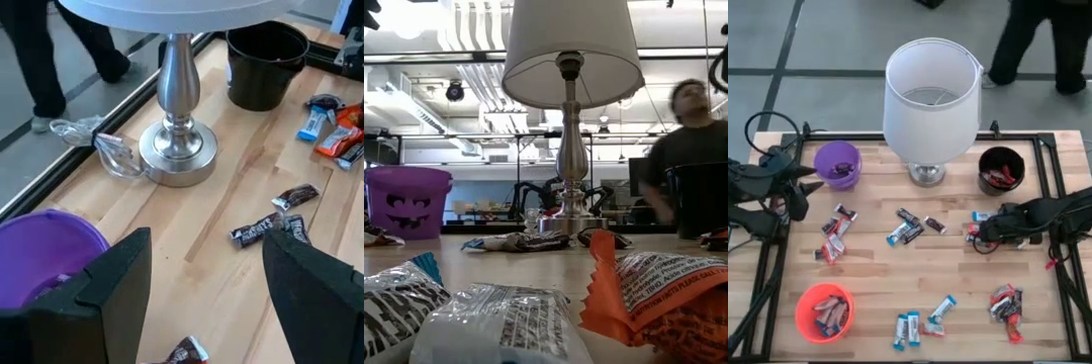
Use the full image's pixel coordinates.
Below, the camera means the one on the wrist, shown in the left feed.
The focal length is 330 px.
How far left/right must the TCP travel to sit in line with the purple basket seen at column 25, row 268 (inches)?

Just about 7.4 inches to the left.

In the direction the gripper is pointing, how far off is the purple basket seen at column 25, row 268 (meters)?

That'd be 0.226 meters.

